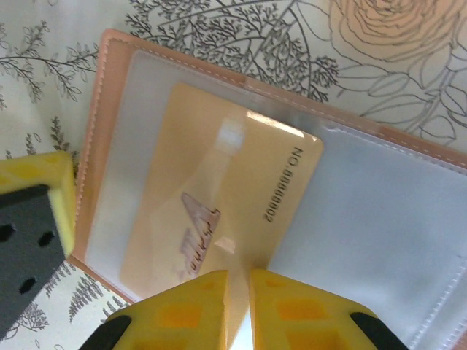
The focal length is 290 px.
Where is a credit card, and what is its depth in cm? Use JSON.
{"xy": [220, 183], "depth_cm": 10.2}
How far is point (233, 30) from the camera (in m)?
0.10
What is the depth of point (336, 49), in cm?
8.7
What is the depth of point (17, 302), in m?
0.10
